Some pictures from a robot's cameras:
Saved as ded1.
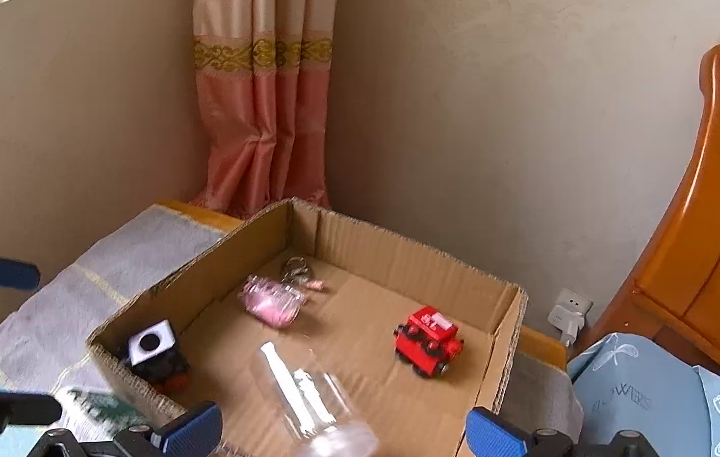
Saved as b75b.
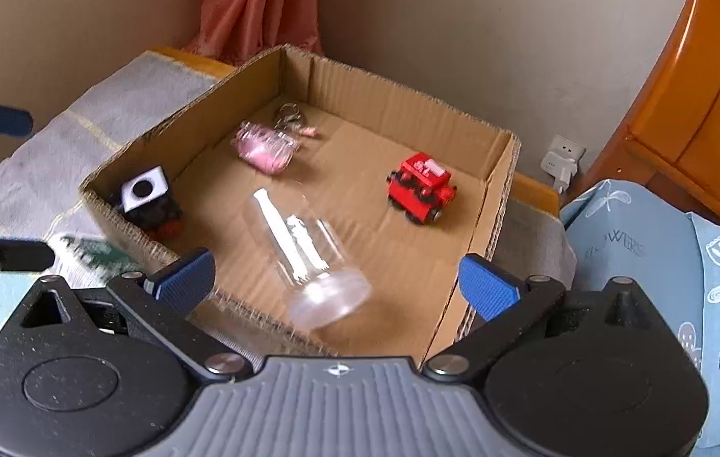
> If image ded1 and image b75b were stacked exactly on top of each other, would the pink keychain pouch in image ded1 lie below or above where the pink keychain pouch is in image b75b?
below
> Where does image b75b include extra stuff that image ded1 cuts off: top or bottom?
bottom
